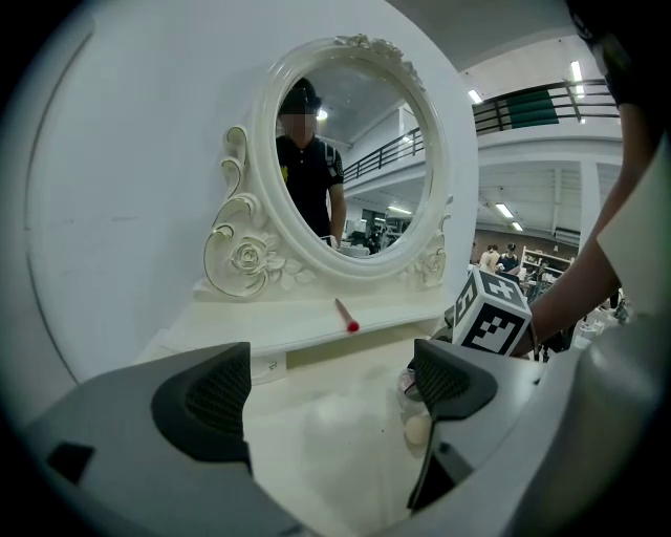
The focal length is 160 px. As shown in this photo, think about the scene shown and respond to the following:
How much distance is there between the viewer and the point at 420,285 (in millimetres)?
474

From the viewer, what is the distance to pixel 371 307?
33.4 cm

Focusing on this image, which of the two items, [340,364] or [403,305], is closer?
[340,364]

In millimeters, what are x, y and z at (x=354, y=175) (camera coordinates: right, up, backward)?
(660, 2964, -4738)

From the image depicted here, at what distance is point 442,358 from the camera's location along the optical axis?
7.5 cm

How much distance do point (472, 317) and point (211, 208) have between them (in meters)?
0.400

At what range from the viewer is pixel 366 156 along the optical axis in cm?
437.2

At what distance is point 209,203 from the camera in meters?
0.229

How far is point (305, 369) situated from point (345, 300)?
17.2 cm

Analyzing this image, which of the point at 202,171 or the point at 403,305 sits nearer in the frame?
the point at 202,171

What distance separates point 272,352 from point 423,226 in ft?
1.580

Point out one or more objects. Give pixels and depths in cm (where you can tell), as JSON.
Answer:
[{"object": "ornate oval mirror", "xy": [346, 158]}, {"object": "pink-tipped stick", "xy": [345, 316], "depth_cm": 28.7}]

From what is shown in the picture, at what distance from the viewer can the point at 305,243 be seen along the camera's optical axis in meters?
0.293

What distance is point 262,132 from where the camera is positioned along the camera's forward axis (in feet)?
0.703

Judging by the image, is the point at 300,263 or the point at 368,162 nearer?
the point at 300,263

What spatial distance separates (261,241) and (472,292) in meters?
0.315

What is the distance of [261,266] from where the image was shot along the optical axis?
0.270 meters

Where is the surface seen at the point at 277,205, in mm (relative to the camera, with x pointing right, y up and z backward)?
(-100, 107, -257)
